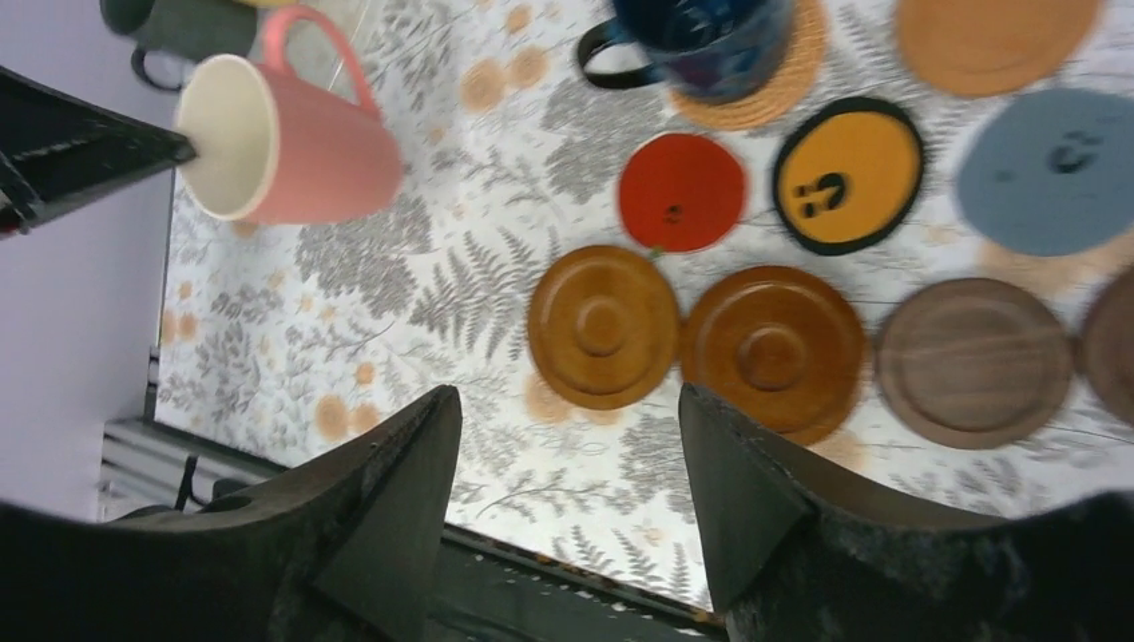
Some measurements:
Operator: Teleop here, how wide is the red coaster seen at (679, 191) so I can set the jaws?
[1] 0.08 meters [2] 0.04 meters
Robot: [1]
Operator: Using depth, how far is the grey-blue coaster seen at (1054, 173) from the black-rimmed orange coaster seen at (849, 175)?
[1] 0.07 meters [2] 0.13 meters [3] 0.09 meters [4] 0.19 meters
Robot: [3]
Operator: Of the two, the cork coaster seen at (795, 83) and the grey-blue coaster seen at (1054, 173), which one is farther back?
[1] the cork coaster [2] the grey-blue coaster
Robot: [1]
